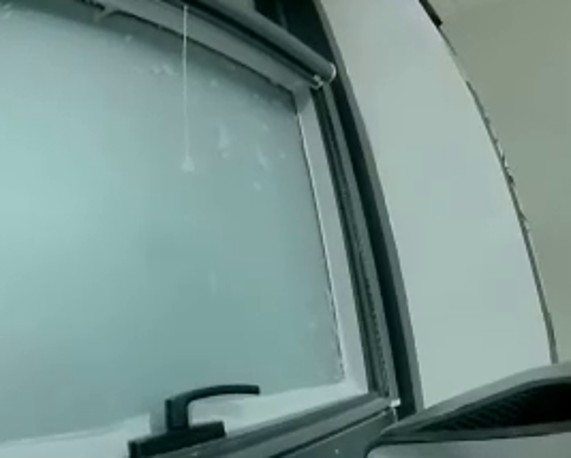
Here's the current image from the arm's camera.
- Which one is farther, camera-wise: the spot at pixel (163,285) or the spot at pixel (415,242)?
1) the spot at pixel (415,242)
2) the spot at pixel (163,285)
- 1
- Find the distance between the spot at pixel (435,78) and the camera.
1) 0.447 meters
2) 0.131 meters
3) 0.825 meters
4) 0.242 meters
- 3
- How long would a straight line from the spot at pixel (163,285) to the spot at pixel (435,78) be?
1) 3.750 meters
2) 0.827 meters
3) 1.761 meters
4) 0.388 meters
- 2
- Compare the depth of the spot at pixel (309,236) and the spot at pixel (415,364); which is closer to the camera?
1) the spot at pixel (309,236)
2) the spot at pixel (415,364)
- 2
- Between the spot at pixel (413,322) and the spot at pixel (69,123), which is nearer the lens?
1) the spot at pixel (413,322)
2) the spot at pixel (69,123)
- 2
